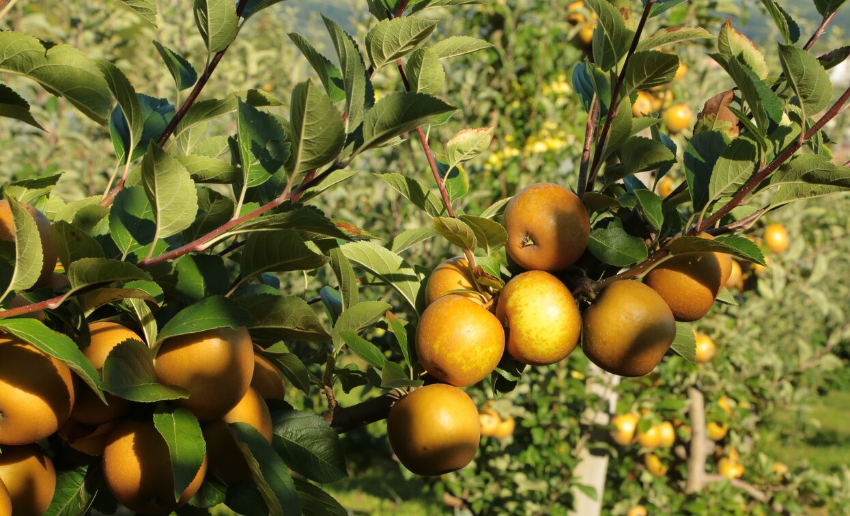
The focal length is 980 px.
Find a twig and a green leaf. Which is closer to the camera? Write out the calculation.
Twig: pixel (587, 145), depth ≈ 81.5 cm
Green leaf: pixel (350, 73), depth ≈ 67.8 cm
Comparison: 67.8 < 81.5
Closer: green leaf
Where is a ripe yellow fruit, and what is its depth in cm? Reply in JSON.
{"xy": [97, 359], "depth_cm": 65.2}
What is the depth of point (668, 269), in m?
0.798
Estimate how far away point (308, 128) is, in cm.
64.6
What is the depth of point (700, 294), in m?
0.791
